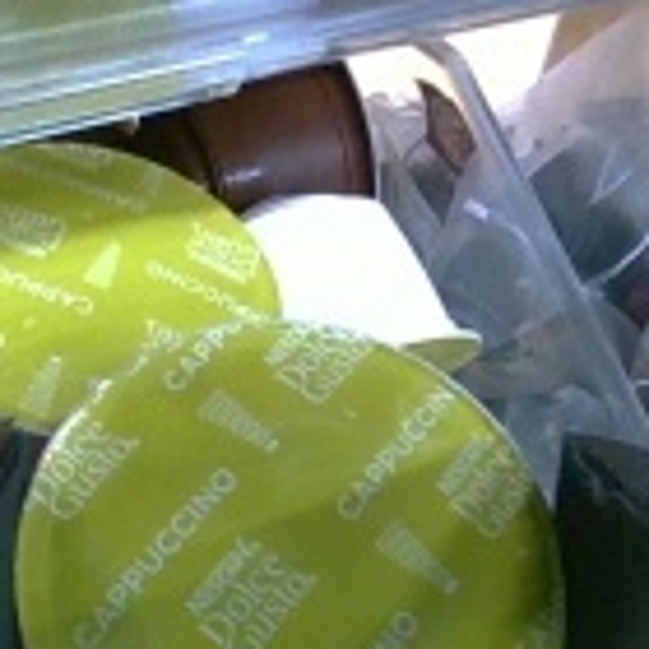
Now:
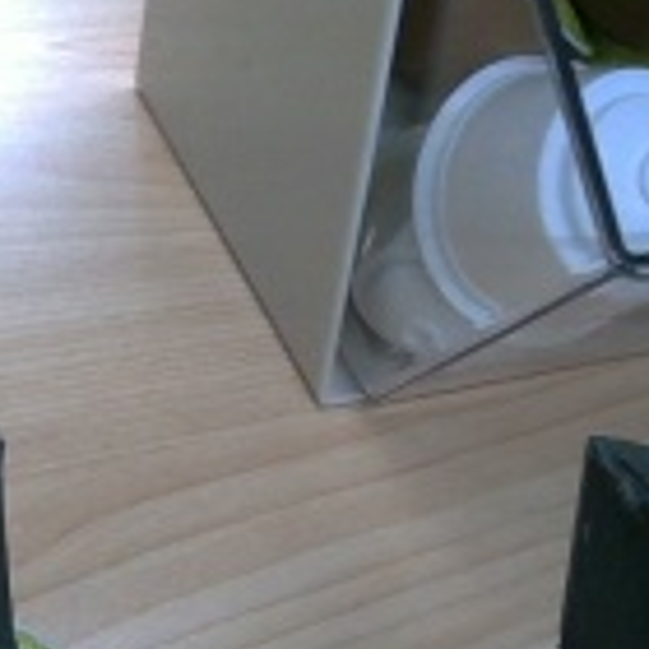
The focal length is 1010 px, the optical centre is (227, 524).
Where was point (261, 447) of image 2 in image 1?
out of view
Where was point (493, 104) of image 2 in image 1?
out of view
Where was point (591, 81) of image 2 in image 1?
out of view
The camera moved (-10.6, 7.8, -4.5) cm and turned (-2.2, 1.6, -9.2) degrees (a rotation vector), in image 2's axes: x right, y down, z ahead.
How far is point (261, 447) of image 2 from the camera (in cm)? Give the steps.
In image 1: out of view, so can't triangulate
Estimated depth ≈ 21.4 cm
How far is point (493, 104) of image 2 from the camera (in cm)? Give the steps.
In image 1: out of view, so can't triangulate
Estimated depth ≈ 17.0 cm
